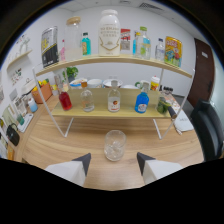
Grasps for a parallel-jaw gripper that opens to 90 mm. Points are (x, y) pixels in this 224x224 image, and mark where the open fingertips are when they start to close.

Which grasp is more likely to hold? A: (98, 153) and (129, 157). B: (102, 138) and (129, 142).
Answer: B

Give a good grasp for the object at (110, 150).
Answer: [[102, 142], [129, 143]]

